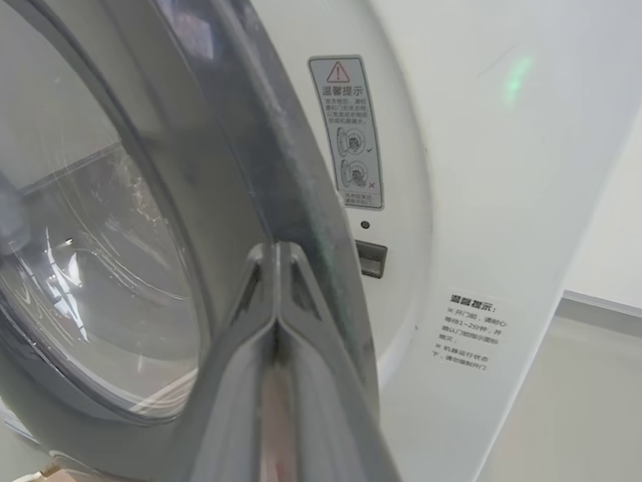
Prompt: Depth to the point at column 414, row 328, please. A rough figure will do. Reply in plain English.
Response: Somewhere near 259 millimeters.

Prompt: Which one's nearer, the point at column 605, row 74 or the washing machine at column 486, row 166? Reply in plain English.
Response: The point at column 605, row 74 is closer.

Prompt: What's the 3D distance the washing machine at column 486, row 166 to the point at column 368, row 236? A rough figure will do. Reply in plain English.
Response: I get 73 millimeters.

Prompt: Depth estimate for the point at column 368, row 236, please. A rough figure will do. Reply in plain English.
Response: About 252 millimeters from the camera.

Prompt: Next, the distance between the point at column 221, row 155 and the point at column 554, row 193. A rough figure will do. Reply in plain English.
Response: Straight line: 158 millimeters.

